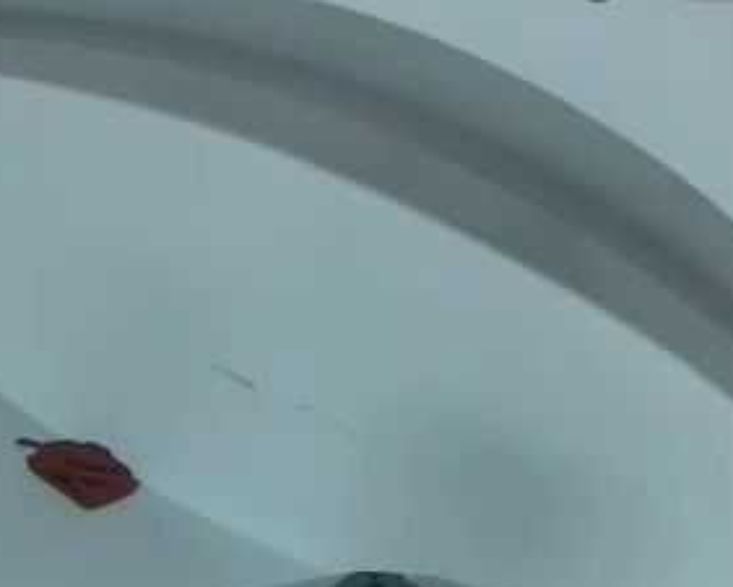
What distance separates the surface at (191, 557) from the surface at (492, 458)? Roughly is fine. Answer: 43 centimeters
What's the length of the vector from the surface at (3, 523) to the surface at (599, 416)? Roughly is fine. Answer: 77 centimeters
the depth at the surface at (492, 458)? Roughly is fine. Answer: 49 centimeters
What is the depth value of the surface at (191, 557)? Roughly is fine. Answer: 40 centimeters
Distance between the surface at (321, 445) and the surface at (349, 201) please
Roughly is fine. Answer: 34 centimeters
From the camera's viewpoint, is the surface at (599, 416) closer in than the surface at (3, 523)? Yes or no? Answer: no
Give me the depth of the surface at (37, 255). Roughly is fine. Answer: 54 centimeters
